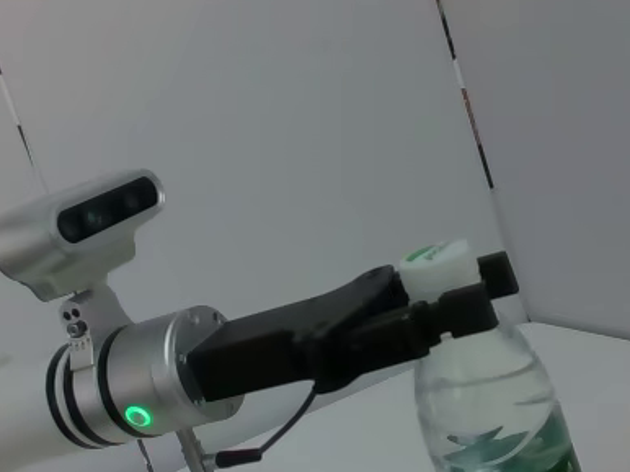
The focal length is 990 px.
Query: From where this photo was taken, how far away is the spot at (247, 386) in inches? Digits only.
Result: 18.1
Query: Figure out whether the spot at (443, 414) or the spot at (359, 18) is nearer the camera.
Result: spot at (443, 414)
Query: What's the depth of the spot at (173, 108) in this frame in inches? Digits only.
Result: 34.6
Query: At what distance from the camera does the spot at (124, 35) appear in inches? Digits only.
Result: 33.9
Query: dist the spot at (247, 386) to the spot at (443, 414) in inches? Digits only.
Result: 3.7
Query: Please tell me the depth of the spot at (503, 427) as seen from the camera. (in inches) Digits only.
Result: 16.3
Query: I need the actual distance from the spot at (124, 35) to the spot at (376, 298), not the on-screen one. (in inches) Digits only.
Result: 19.8
